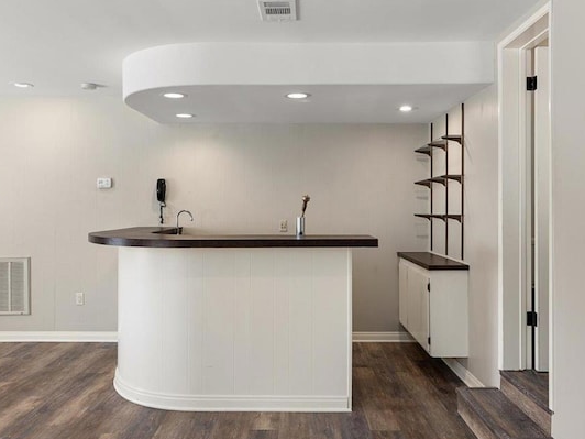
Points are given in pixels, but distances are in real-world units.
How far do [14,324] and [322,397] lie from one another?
3527mm

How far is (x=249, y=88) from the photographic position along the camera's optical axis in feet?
11.0

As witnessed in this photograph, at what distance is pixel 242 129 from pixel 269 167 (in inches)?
19.3

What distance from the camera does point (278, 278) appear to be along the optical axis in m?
3.08

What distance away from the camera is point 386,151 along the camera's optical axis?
4.73m

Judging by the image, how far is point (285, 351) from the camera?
10.1 ft

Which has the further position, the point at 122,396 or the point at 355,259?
the point at 355,259

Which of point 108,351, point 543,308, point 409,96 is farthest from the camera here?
point 108,351

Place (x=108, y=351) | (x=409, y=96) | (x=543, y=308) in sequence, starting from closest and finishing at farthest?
(x=543, y=308)
(x=409, y=96)
(x=108, y=351)

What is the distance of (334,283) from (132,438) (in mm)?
1539

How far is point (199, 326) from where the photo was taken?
309 centimetres

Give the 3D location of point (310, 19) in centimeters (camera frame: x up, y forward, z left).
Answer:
(125, 285, -11)

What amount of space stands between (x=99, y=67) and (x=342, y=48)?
2.04 metres

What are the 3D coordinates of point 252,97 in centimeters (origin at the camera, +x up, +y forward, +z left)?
(96, 360, 32)

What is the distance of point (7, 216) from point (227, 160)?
7.76 ft

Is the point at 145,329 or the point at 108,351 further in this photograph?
the point at 108,351

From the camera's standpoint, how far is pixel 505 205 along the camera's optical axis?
2.99 m

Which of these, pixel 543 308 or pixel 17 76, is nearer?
pixel 543 308

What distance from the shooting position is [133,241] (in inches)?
117

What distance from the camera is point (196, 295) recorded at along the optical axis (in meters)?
3.09

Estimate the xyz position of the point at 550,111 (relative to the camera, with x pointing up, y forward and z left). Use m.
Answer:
(0.58, 2.48, -1.39)

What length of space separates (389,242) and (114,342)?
3.02 metres

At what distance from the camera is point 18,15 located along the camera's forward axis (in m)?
2.79
